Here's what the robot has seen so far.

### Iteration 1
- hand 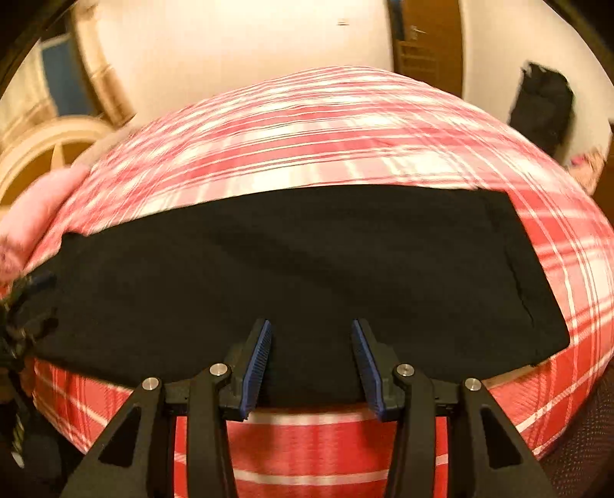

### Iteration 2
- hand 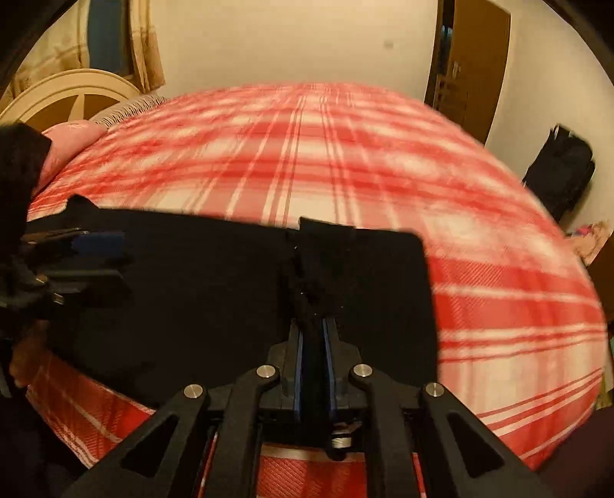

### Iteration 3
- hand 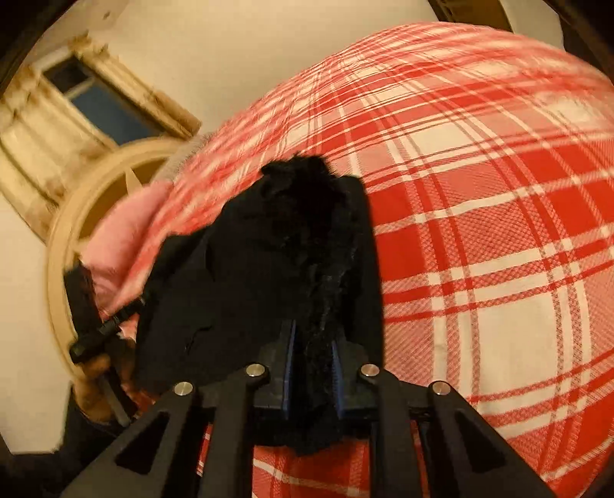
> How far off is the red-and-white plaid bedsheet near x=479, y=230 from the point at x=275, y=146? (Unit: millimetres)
364
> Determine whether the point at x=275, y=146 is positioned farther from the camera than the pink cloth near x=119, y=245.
No
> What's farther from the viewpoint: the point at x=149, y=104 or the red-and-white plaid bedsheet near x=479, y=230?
point at x=149, y=104
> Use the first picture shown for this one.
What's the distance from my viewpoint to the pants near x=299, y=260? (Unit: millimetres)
144
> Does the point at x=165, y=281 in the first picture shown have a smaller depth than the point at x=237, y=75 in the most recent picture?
Yes
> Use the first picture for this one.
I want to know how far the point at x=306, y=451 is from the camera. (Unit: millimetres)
92
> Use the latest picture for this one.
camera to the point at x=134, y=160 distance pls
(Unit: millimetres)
1155
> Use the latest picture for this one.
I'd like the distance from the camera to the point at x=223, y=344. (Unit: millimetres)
164
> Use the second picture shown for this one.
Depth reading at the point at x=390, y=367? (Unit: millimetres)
130
